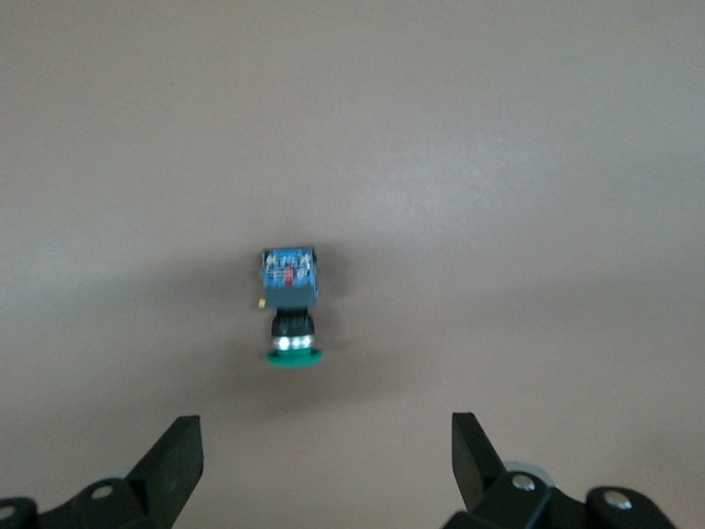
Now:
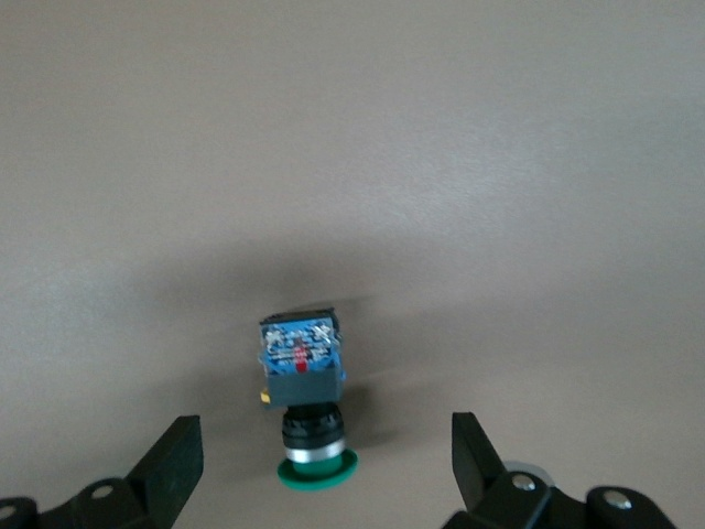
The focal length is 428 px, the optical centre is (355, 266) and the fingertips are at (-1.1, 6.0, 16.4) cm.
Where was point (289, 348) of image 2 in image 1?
[281, 270]
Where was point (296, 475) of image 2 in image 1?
[278, 355]
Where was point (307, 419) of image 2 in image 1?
[290, 316]
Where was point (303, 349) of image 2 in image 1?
[291, 270]
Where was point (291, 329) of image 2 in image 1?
[284, 256]
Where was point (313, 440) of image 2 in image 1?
[292, 331]
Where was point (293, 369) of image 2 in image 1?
[283, 284]
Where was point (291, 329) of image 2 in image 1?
[284, 256]
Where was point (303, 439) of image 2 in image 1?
[285, 330]
